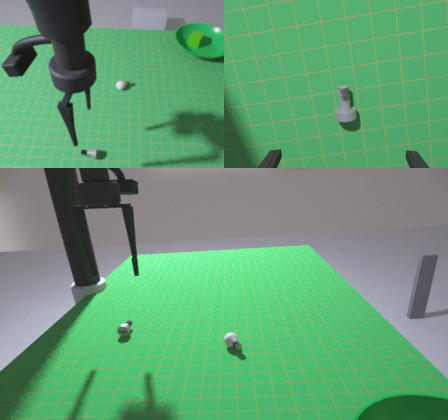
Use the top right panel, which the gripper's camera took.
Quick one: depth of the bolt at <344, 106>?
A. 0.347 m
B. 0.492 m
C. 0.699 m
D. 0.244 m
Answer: D
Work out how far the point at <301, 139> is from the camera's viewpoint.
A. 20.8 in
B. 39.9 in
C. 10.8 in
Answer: C
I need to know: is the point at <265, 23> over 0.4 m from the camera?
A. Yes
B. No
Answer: B
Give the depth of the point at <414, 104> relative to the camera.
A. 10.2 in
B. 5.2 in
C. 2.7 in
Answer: A
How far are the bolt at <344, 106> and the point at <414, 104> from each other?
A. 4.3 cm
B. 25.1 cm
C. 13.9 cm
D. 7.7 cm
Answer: D
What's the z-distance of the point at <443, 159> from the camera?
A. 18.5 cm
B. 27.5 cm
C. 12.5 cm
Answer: B
